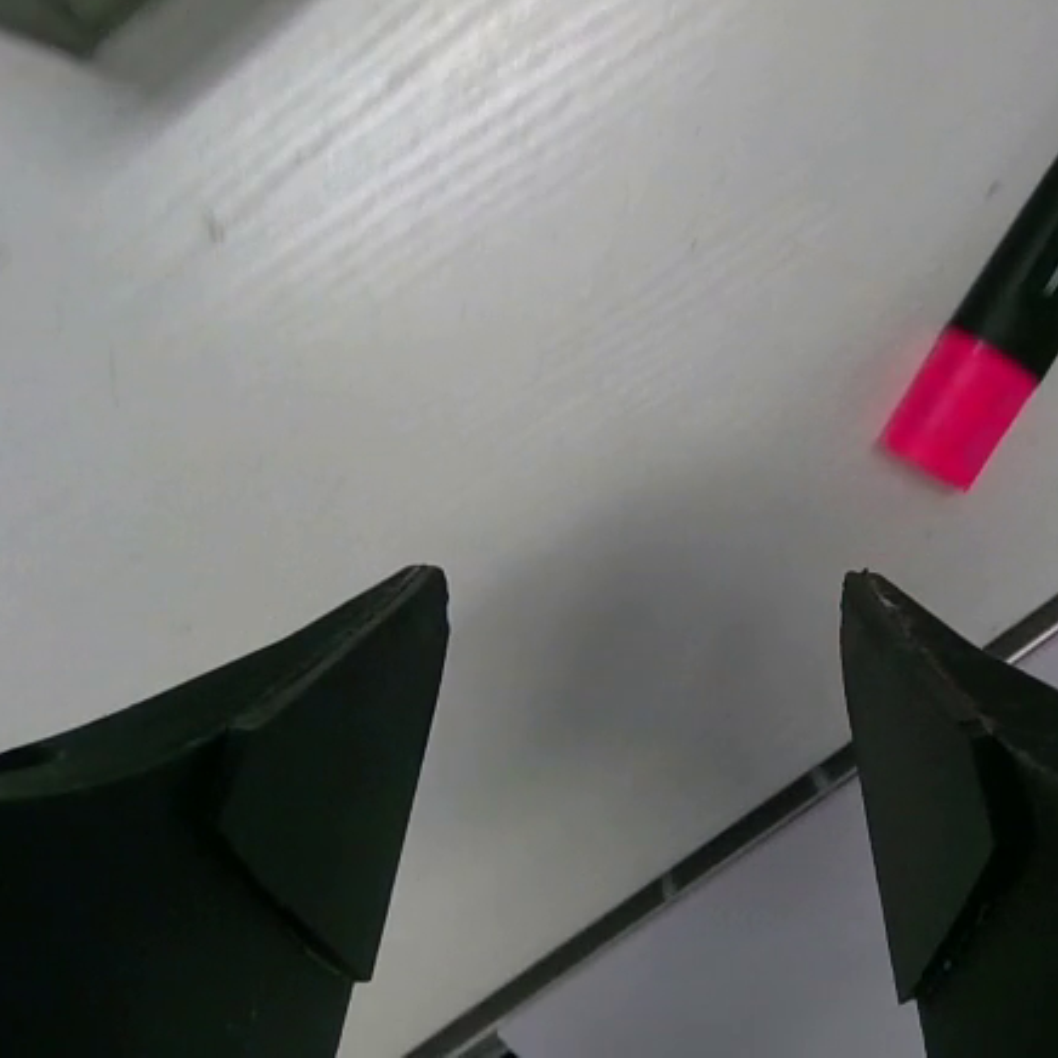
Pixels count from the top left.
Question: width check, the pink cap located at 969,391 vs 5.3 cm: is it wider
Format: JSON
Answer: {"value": false}

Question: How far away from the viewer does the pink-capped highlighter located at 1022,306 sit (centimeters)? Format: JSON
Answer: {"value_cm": 22.6}

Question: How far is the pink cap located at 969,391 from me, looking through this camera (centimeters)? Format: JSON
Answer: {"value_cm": 22.8}

